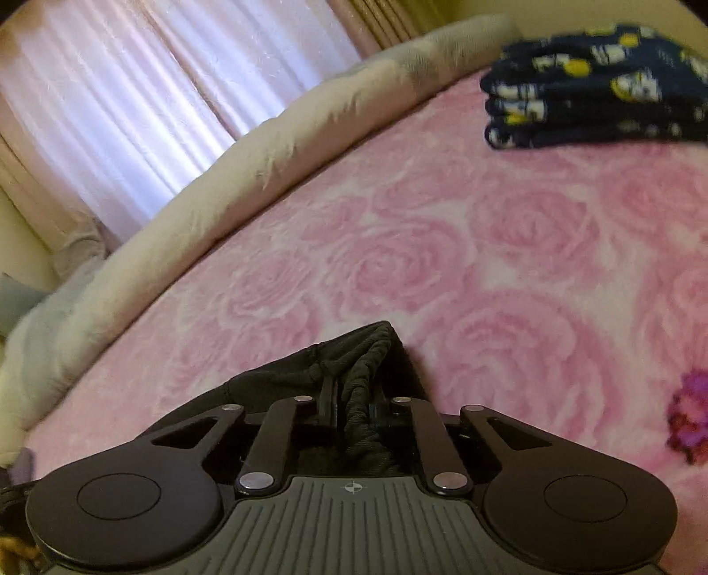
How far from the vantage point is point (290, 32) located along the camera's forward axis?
116.9 centimetres

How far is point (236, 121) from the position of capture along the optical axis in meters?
1.36

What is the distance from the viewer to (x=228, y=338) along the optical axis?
0.34 meters

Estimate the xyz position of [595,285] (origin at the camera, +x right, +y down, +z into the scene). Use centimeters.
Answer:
(15.0, -0.9, 15.4)

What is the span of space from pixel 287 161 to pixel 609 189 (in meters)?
0.51

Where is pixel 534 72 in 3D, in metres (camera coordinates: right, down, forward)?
(0.208, -0.250, 0.247)

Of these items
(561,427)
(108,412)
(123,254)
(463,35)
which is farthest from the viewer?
(123,254)

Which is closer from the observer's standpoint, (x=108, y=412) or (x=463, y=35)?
(x=108, y=412)

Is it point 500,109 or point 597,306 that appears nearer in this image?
point 597,306

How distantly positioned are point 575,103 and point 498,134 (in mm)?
99

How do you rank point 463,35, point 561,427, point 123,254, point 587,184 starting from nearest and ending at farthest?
point 561,427 → point 587,184 → point 463,35 → point 123,254

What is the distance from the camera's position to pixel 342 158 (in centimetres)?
54.9

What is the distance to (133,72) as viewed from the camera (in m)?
1.11

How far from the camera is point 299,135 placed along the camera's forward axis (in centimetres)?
54.4

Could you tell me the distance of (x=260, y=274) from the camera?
40.1cm

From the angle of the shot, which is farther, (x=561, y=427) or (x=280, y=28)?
(x=280, y=28)

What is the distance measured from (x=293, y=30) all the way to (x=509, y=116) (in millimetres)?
1490

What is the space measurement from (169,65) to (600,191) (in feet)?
5.77

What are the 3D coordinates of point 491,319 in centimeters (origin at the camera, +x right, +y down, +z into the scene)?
(8.9, 1.1, 18.5)

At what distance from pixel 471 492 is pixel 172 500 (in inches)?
2.21

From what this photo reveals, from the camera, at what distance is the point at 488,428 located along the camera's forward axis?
0.07 m

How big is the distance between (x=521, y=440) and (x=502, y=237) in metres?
0.19

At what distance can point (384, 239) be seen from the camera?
0.30m
